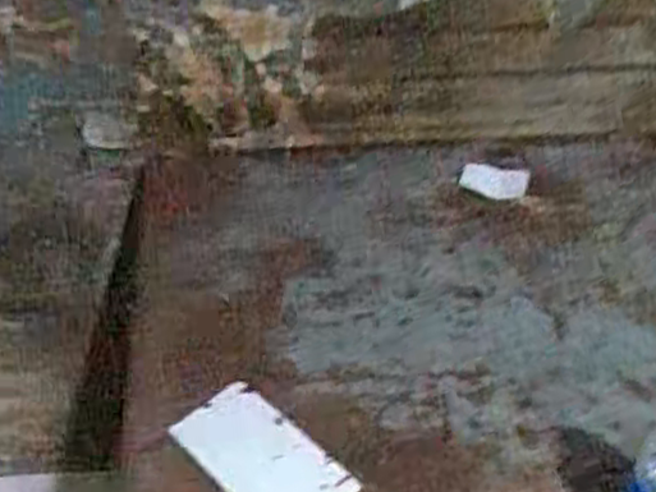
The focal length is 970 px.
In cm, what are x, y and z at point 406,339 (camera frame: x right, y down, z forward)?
(7.2, 8.6, 88.5)

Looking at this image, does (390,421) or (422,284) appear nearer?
(390,421)

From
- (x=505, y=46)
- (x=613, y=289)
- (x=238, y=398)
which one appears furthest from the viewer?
(x=505, y=46)

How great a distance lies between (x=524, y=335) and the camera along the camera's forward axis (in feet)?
2.887

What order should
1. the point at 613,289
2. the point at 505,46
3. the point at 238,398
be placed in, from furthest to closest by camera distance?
the point at 505,46 → the point at 613,289 → the point at 238,398

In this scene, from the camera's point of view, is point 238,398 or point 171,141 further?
point 171,141

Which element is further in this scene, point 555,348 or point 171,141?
point 171,141

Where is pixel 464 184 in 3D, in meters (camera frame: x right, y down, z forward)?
(0.146, -0.065, 1.042)

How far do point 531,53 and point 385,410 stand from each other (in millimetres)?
450

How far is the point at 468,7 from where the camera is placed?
0.992 metres

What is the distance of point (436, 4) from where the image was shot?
38.89 inches

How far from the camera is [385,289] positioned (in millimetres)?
918

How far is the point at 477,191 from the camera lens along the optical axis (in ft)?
3.366

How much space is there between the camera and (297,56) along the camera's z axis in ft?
3.439

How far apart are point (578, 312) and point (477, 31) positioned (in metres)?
0.319

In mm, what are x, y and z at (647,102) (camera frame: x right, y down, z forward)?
(355, -158, 1090)

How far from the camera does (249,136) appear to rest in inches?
42.90

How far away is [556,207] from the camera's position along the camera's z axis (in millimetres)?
1014

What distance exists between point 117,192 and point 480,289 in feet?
1.419

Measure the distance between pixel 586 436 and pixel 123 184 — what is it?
0.603m

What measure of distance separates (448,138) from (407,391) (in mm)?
390

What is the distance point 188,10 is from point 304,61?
133 mm

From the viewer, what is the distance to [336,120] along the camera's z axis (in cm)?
109.6
